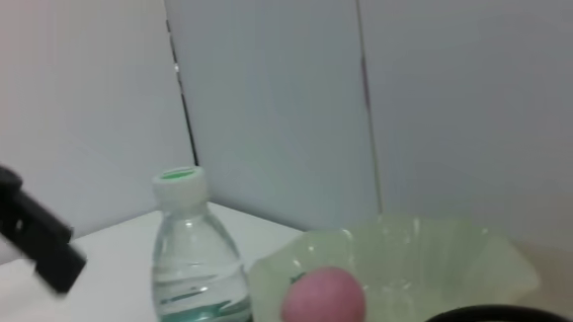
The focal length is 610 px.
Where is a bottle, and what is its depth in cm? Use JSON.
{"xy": [200, 292], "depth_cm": 36.2}
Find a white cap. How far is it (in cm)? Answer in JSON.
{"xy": [180, 187], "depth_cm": 35.2}
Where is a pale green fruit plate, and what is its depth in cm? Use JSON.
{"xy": [421, 268], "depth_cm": 53.5}
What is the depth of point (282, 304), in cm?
47.7
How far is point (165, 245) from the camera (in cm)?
36.6
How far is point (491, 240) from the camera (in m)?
0.488
